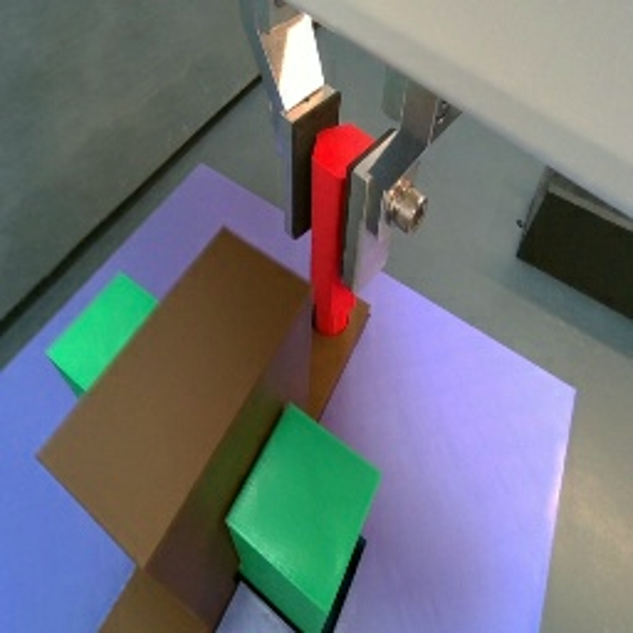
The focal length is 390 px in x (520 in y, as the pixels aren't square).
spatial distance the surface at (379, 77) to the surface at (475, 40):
387 millimeters
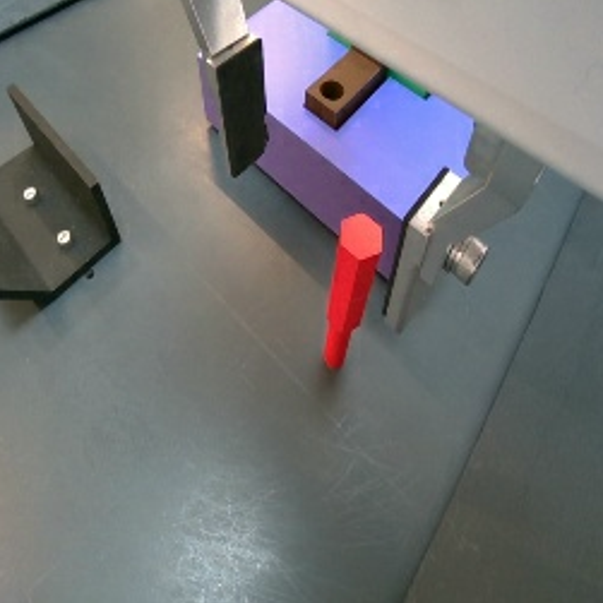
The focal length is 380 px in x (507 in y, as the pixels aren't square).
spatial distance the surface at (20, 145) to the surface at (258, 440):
302 millimeters
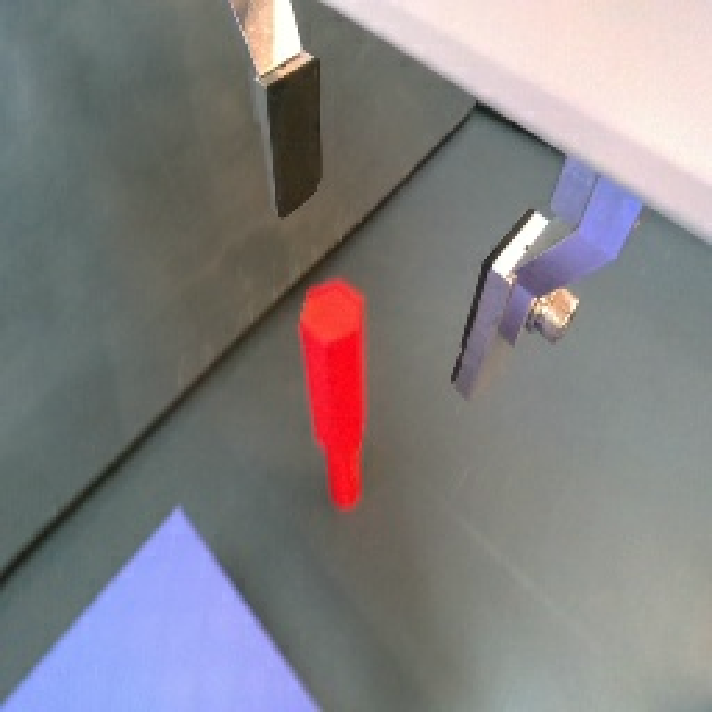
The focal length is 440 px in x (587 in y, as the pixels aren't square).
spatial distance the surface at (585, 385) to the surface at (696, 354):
73 millimeters
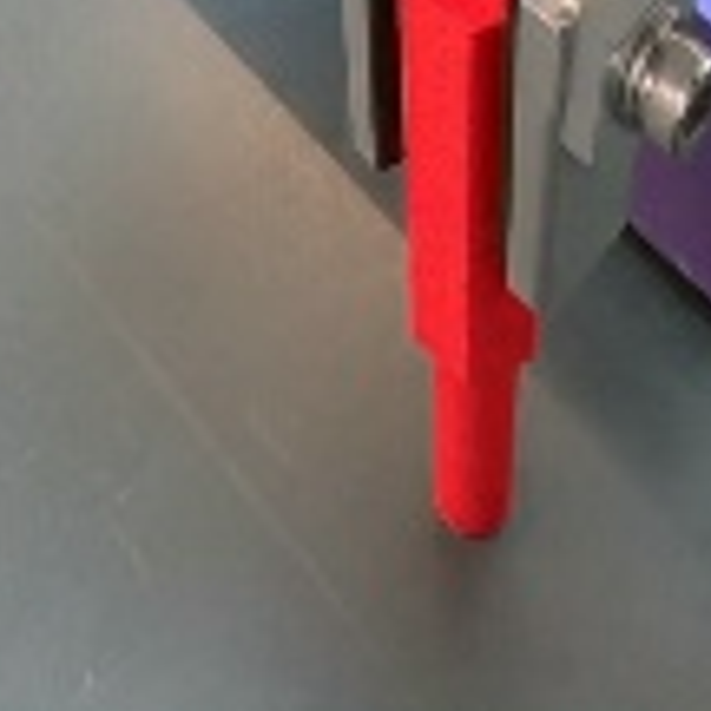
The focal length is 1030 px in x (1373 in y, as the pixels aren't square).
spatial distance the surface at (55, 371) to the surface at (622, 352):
121 millimeters
